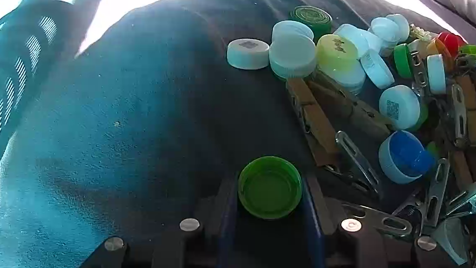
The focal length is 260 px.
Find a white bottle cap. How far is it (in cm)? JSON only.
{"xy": [248, 54], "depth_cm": 16.3}
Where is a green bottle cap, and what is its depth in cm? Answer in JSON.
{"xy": [313, 16], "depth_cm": 21.2}
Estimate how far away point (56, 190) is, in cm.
9.7
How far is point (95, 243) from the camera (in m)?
0.08
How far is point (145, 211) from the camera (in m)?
0.10
